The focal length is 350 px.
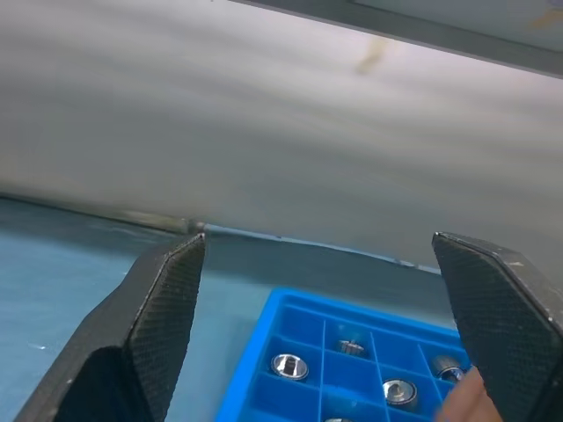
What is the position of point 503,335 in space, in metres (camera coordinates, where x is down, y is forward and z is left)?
(0.026, 0.073, -0.047)

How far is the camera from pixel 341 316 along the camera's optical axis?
375 mm

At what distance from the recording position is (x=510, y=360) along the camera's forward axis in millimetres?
71

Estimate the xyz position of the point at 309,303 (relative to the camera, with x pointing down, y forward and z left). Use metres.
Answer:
(0.097, 0.378, -0.030)

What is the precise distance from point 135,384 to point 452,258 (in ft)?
0.27

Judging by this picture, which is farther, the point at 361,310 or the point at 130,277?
the point at 361,310

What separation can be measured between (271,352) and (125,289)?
0.886ft

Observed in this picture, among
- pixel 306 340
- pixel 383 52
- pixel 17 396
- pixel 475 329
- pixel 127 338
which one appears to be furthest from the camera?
pixel 383 52

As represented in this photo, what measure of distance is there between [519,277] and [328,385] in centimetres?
25.6

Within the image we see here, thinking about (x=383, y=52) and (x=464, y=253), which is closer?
(x=464, y=253)

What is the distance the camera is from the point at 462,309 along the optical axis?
0.09m

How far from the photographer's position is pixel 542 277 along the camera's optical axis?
0.07m

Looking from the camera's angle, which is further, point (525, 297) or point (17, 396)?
point (17, 396)

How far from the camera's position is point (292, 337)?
0.36m

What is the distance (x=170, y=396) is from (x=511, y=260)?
0.08 metres

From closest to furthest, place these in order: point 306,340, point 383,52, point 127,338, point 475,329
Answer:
point 127,338
point 475,329
point 306,340
point 383,52

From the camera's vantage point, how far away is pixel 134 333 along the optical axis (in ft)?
0.20

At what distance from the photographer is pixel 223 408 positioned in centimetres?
21.0

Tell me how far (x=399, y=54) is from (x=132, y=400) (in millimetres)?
651

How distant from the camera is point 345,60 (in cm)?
59.0

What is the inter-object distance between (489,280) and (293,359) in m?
0.26

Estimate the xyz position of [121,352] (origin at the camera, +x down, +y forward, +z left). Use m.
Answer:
(0.024, 0.059, 0.027)

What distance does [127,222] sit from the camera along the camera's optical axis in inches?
25.68
